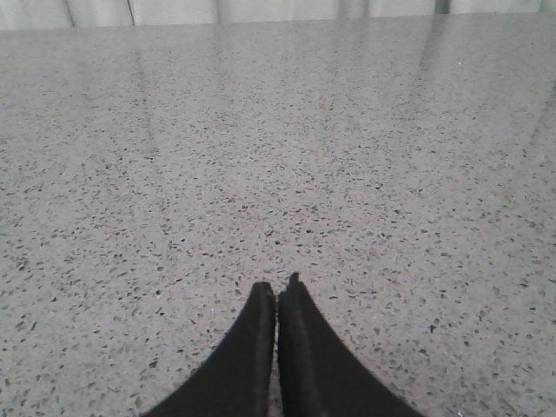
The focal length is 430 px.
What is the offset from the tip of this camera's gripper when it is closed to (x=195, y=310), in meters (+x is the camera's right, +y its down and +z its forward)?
(-0.032, 0.014, 0.052)

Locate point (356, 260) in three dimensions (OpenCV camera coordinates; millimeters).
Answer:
(35, 31, 190)

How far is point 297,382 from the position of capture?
0.074 m

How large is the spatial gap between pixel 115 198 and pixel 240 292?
98mm

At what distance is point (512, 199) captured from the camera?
228 mm

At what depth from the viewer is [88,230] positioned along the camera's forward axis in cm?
20.9

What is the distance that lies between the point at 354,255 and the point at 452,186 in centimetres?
8.3

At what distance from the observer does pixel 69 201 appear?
9.01 inches

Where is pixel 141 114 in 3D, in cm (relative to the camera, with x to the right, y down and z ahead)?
(-10.3, -5.8, 32.2)

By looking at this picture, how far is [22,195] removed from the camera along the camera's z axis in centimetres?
23.4

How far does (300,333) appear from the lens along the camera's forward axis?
3.40 inches

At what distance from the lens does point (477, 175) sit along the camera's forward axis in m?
0.248

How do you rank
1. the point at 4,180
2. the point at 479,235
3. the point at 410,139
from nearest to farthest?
the point at 479,235
the point at 4,180
the point at 410,139

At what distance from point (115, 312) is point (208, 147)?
0.135 m

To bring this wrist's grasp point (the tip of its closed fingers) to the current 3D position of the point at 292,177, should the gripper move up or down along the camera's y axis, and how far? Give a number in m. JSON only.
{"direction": "up", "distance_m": 0.041}

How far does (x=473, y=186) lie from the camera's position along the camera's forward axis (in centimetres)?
23.8

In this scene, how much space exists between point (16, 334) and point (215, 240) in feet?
0.278

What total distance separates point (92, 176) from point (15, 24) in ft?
1.288

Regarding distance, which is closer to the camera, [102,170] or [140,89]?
[102,170]

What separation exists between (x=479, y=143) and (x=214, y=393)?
26.4 centimetres

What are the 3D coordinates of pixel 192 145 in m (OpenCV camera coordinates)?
(-0.056, -0.030, 0.280)

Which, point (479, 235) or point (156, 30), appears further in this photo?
point (156, 30)

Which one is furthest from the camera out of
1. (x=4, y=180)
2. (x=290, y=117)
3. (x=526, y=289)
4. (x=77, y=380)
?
(x=290, y=117)

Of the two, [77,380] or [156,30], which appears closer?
[77,380]

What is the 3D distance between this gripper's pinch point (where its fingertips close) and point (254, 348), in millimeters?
37

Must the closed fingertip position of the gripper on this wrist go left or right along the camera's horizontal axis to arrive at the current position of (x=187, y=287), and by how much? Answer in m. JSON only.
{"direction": "left", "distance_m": 0.037}

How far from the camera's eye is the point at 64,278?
18.3 cm
